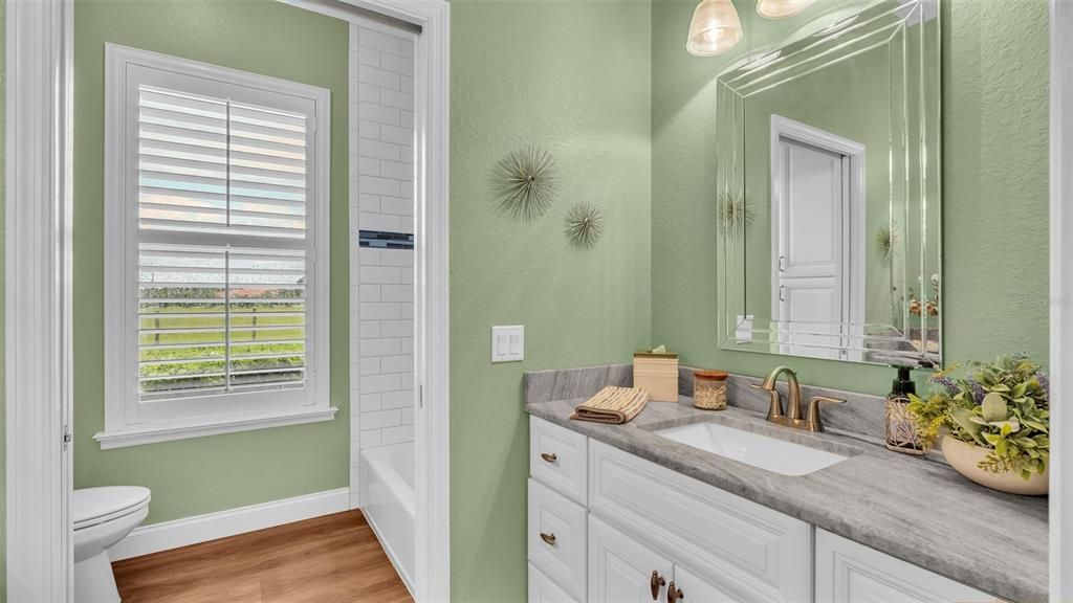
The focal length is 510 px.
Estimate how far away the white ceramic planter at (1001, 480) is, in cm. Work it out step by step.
Edge pixels: (940, 450), (1049, 489)
True span ≈ 21.1 cm
Apparent span = √((1049 − 940)² + (489 − 450)²) = 116 px
Distance = focal length × true span ÷ apparent span = 510 × 21.1 ÷ 116 = 92.8 cm
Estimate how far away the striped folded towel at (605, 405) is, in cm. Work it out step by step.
Edge pixels: (571, 417), (648, 395)
True span ≈ 23.7 cm
Apparent span = √((648 − 571)² + (417 − 395)²) = 80 px
Distance = focal length × true span ÷ apparent span = 510 × 23.7 ÷ 80 = 151.1 cm
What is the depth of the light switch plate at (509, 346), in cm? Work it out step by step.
Edge pixels: (507, 325), (507, 362)
True span ≈ 12.3 cm
Apparent span = 362 − 325 = 37 px
Distance = focal length × true span ÷ apparent span = 510 × 12.3 ÷ 37 = 169.5 cm
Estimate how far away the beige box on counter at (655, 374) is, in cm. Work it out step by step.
Edge pixels: (656, 353), (656, 401)
True span ≈ 16.5 cm
Apparent span = 401 − 353 = 48 px
Distance = focal length × true span ÷ apparent span = 510 × 16.5 ÷ 48 = 175.3 cm
